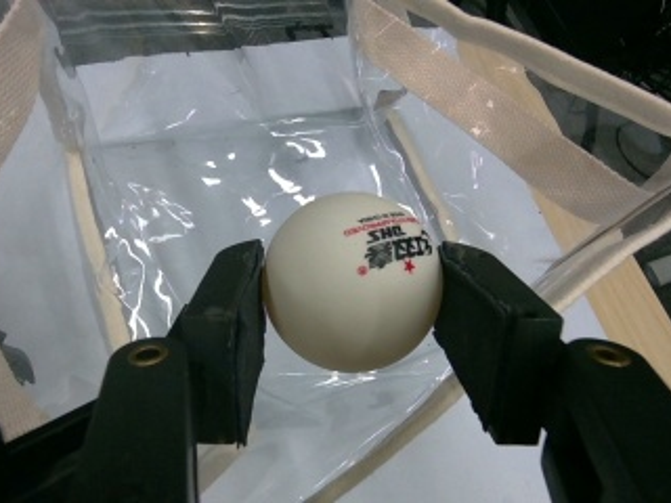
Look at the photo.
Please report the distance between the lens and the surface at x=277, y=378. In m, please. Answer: Depth: 0.281 m.
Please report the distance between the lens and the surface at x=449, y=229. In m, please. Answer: Depth: 0.351 m.
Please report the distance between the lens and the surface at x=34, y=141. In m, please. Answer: Depth: 0.288 m.
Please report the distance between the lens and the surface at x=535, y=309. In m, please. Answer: Depth: 0.072 m.
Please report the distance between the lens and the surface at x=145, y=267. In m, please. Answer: Depth: 0.281 m.
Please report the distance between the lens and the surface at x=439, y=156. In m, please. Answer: Depth: 0.377 m.
